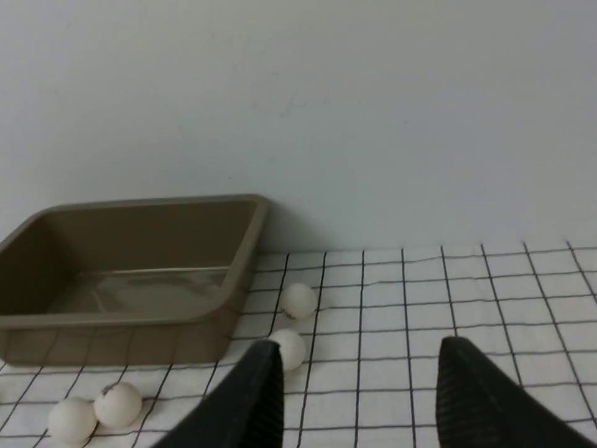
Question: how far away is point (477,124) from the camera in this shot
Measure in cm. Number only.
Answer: 60.4

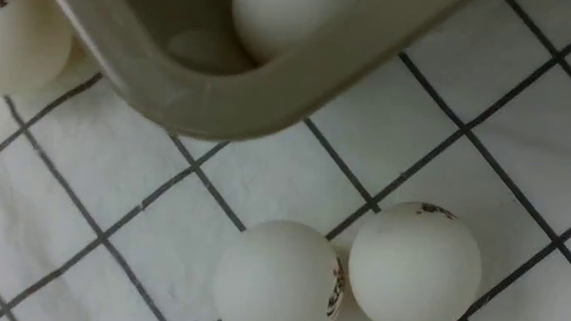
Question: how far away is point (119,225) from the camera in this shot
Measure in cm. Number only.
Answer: 27.0

